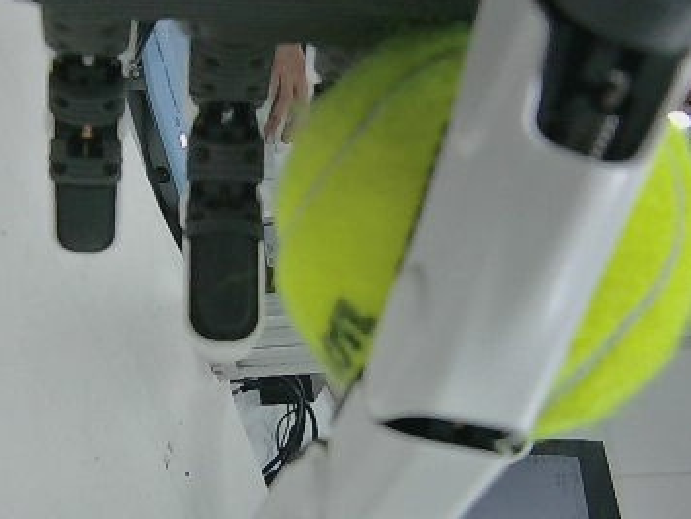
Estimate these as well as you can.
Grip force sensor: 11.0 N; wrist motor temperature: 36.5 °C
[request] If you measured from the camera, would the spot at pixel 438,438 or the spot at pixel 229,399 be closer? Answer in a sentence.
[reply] Measured from the camera, the closer of the spot at pixel 438,438 and the spot at pixel 229,399 is the spot at pixel 438,438.
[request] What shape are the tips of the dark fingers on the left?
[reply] They are flat and oblong with rounded ends.
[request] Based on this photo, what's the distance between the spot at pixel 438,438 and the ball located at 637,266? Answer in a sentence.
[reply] Measured in 3D, the distance from the spot at pixel 438,438 to the ball located at 637,266 is 32 millimetres.
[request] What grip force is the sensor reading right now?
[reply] 11.0 N
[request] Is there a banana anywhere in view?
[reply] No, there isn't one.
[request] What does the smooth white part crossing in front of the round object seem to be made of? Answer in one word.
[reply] Plastic
